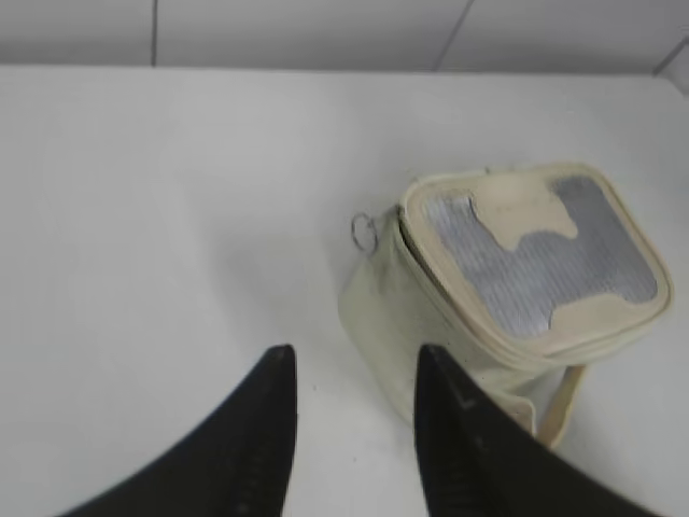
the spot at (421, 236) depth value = 33.0 cm
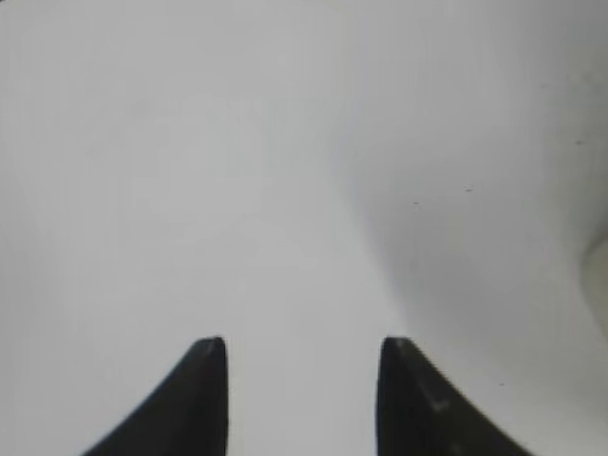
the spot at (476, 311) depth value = 35.1 cm
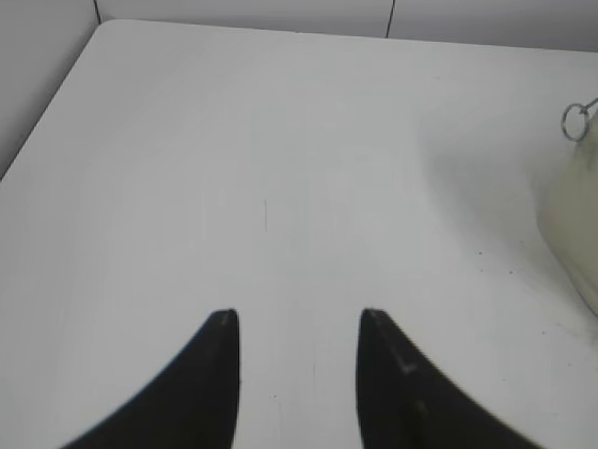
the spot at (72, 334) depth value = 37.9 cm
